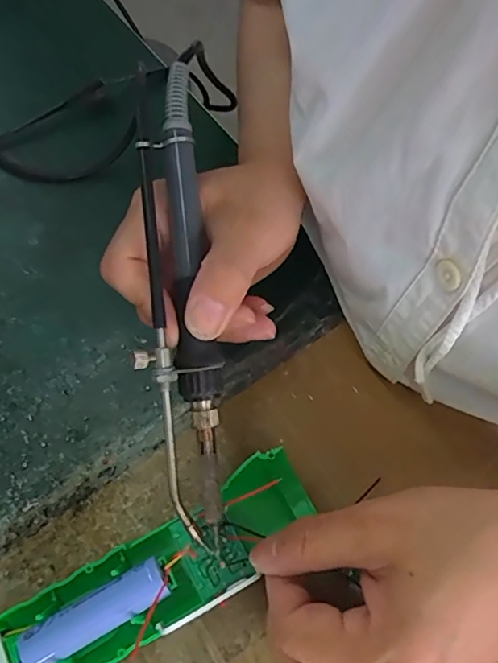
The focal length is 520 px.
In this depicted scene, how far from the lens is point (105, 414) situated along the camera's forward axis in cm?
29.0

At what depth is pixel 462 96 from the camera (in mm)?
180

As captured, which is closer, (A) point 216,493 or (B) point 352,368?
(A) point 216,493

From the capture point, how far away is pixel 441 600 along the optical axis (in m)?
0.171

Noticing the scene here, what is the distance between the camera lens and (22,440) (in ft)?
0.925

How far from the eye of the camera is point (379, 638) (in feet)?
0.562

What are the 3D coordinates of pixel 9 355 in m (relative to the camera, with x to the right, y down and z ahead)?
(-0.139, 0.014, 0.301)

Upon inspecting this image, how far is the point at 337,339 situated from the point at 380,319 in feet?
0.174

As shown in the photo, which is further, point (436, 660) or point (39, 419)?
point (39, 419)

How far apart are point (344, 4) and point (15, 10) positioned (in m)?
0.353

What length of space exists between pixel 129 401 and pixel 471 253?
7.62 inches

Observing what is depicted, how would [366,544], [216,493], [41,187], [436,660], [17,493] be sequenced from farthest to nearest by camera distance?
[41,187] > [17,493] > [216,493] > [366,544] > [436,660]

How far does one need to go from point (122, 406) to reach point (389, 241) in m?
0.169

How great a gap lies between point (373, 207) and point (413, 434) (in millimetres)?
126

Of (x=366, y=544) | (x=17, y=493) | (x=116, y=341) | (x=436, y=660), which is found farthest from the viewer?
(x=116, y=341)

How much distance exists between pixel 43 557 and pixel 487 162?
0.260m

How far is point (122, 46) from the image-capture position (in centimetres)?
59.8

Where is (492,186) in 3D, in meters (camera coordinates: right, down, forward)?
(0.086, -0.051, 0.183)

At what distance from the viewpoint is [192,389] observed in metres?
0.217

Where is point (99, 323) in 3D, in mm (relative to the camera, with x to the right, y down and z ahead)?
(-90, -5, 312)

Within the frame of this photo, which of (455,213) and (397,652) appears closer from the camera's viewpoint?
(397,652)

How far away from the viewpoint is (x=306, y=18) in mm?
198

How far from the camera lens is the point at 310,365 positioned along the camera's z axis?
11.65 inches
